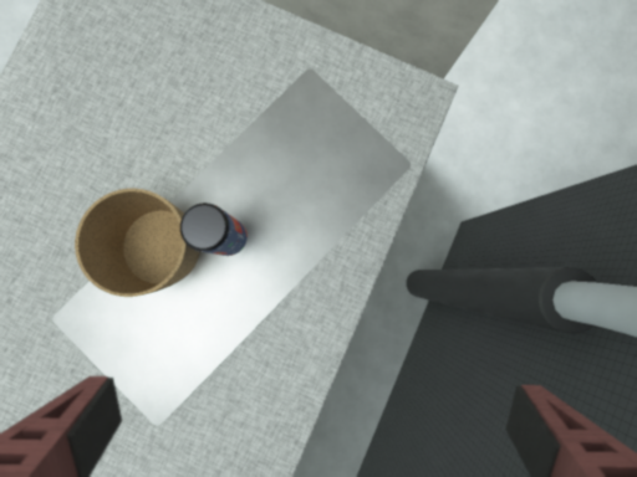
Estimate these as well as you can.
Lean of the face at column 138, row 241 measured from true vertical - 90°
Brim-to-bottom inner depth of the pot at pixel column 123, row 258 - 9.4 centimetres
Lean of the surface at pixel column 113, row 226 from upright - 7°
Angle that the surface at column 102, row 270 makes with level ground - 86°
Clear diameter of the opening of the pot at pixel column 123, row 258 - 11.8 centimetres
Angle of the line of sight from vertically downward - 5°
